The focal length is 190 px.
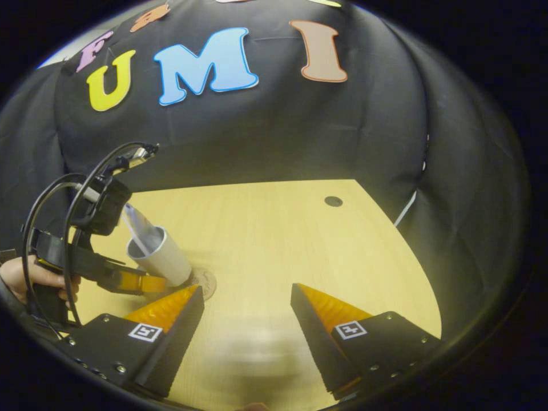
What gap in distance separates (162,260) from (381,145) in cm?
66.4

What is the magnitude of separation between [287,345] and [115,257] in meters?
0.429

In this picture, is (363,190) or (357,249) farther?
(363,190)

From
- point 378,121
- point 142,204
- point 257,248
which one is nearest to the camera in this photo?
point 257,248

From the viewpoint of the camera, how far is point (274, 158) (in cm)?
56.4

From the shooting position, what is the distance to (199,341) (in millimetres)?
178

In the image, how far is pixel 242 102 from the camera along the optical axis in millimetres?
445

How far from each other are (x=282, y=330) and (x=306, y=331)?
15.6 cm

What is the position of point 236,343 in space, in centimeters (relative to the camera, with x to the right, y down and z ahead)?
(-4.3, 21.9, 18.4)

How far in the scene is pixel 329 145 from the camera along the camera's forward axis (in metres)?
0.533

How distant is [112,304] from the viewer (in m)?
0.190

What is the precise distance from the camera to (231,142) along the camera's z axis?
20.82 inches

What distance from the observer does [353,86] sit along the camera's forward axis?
15.51 inches

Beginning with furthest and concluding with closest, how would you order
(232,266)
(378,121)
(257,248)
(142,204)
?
(142,204) > (378,121) > (257,248) > (232,266)

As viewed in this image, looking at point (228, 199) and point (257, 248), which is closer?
point (257, 248)

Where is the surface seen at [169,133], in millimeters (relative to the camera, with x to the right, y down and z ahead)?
(-337, -280, 497)

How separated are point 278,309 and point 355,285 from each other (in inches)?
5.52

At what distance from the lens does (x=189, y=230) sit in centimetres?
40.7

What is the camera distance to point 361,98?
0.415 m

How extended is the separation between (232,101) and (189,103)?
0.136 m

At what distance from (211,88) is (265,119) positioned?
0.644ft

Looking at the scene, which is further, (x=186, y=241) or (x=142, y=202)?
(x=142, y=202)

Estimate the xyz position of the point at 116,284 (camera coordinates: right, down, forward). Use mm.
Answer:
(-176, 104, 132)
